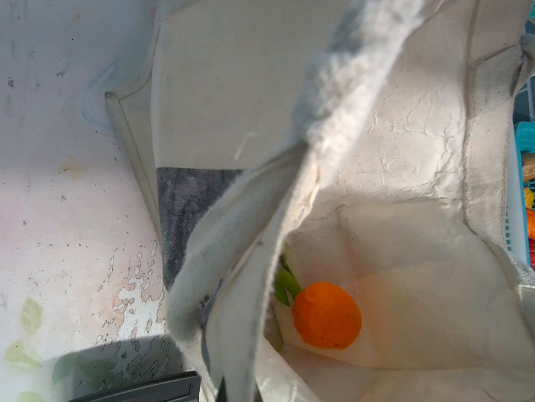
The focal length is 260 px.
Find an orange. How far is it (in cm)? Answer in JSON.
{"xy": [327, 317], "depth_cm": 26.3}
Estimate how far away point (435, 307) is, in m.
0.240
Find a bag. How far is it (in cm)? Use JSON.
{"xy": [468, 362], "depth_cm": 21.9}
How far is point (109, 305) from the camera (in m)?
0.266
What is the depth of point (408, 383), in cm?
23.7
